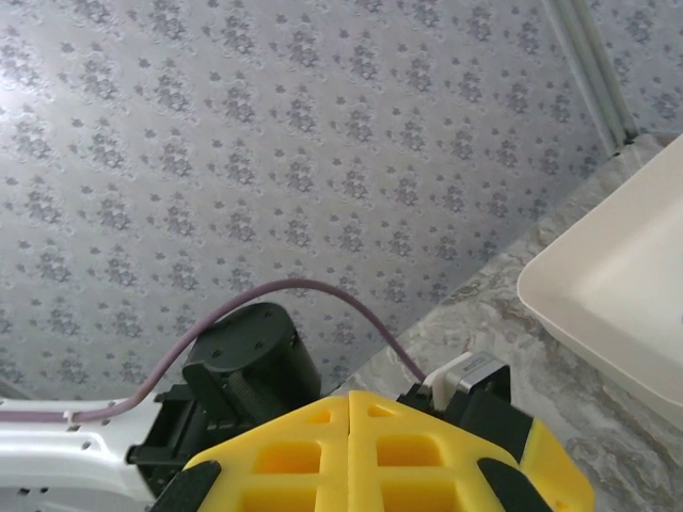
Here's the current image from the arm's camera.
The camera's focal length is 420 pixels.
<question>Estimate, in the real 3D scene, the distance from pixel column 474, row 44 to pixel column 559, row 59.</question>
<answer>approx 15.3 cm</answer>
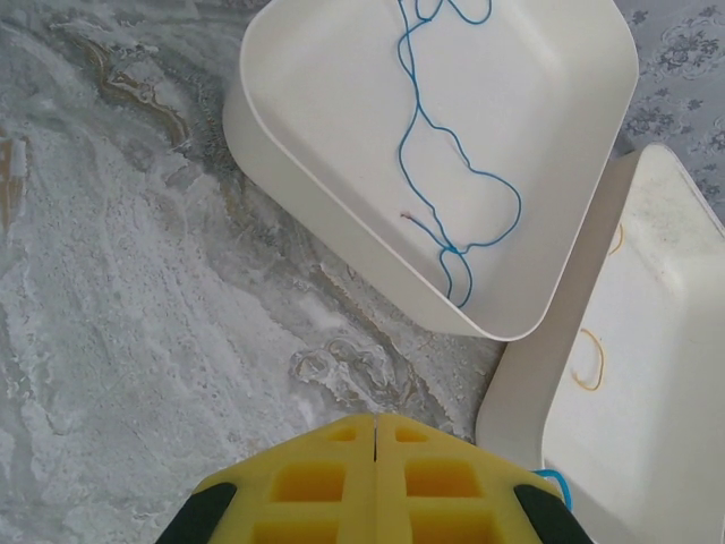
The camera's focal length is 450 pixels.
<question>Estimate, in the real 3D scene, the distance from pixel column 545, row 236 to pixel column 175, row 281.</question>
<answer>approx 27.9 cm</answer>
